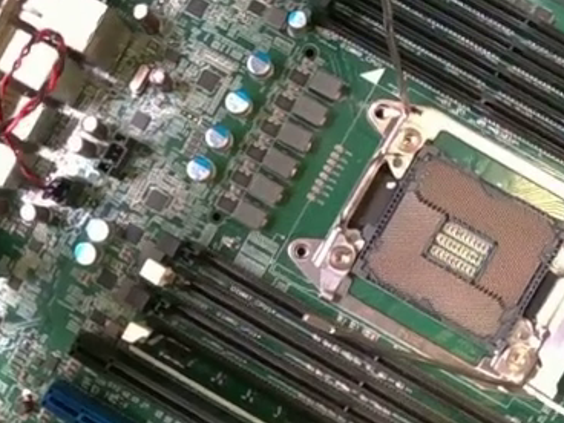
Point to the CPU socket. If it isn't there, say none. (448,236)
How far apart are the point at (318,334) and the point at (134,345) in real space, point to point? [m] Roughly 0.066 m
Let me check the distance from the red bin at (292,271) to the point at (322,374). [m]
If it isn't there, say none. none
